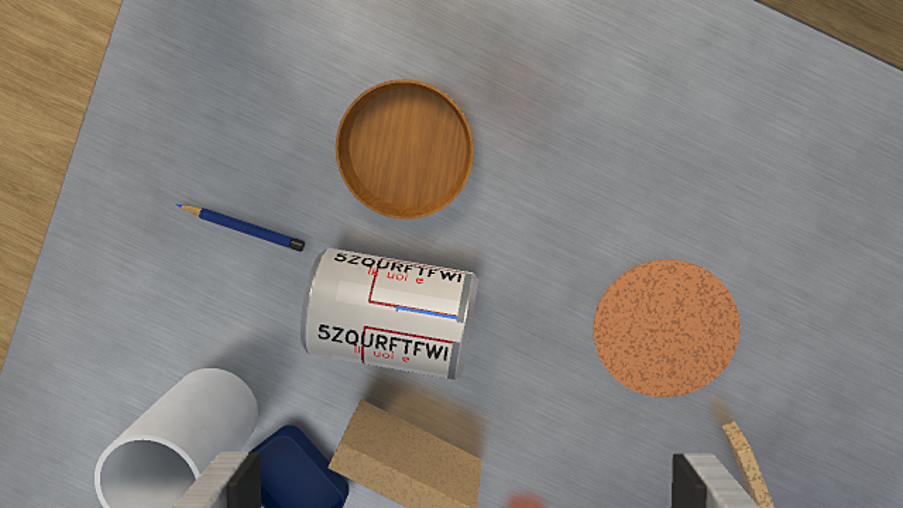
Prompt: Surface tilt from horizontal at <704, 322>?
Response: 0°

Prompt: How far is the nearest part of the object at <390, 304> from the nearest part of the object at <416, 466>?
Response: 0.05 meters

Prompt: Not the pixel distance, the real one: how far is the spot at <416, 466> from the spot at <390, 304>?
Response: 0.12 meters

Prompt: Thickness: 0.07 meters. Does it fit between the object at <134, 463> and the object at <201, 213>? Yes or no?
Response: yes

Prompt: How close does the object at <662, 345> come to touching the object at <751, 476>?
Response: 0.04 meters

